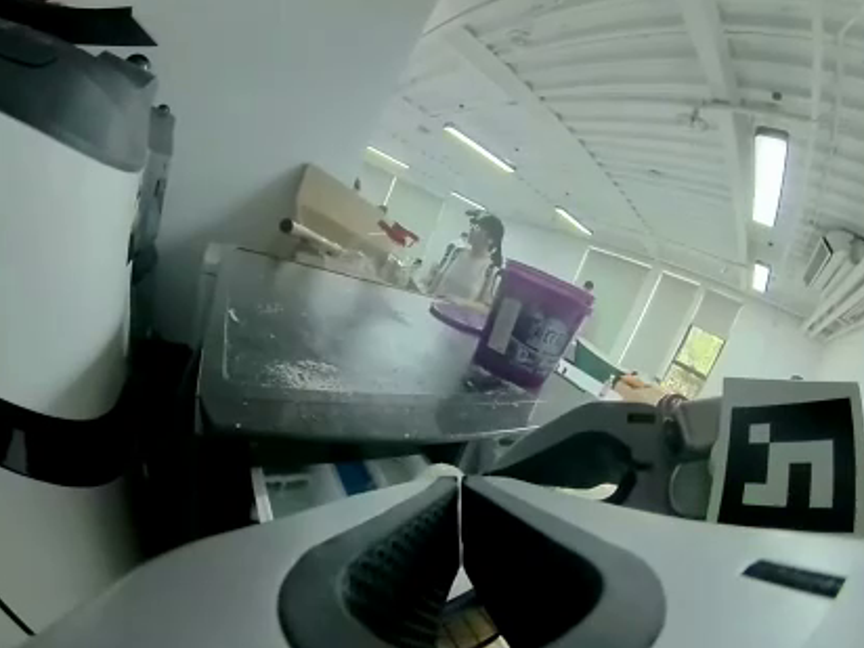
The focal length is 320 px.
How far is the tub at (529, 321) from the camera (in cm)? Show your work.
Real size ≈ 12.8 cm
Opposite edges: (489, 313), (567, 344)
Size in pixels = √((567 − 489)² + (344 − 313)²) = 84 px
Distance from the camera = focal length × real size / size in pixels = 320 × 12.8 / 84 = 48.8 cm
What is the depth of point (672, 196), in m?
3.061
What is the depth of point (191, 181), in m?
1.029
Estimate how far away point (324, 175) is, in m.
1.340
